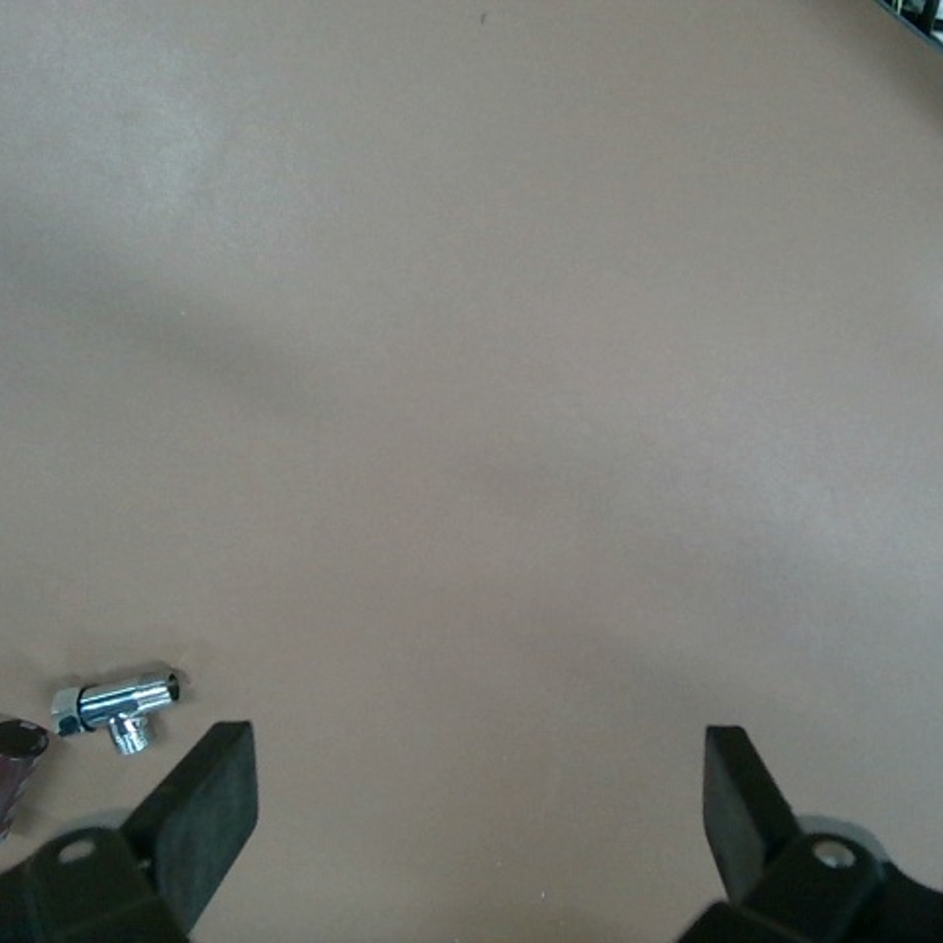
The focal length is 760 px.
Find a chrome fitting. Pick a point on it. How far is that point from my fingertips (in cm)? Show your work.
Where the fingertips would meet: pixel (479, 768), depth ≈ 16.4 cm
Chrome fitting: pixel (120, 706), depth ≈ 38.7 cm
Forward = object depth − fingertip depth = 38.7 − 16.4 = 22.3 cm
Right of the fingertips ≈ -19.7 cm
Down from the fingertips ≈ 5.4 cm
Distance = √(forward² + right² + down²) = √(22.3² + (-19.7)² + 5.4²) = 30.2 cm
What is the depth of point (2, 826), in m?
0.391
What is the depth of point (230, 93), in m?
0.352
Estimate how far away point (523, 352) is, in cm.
39.1
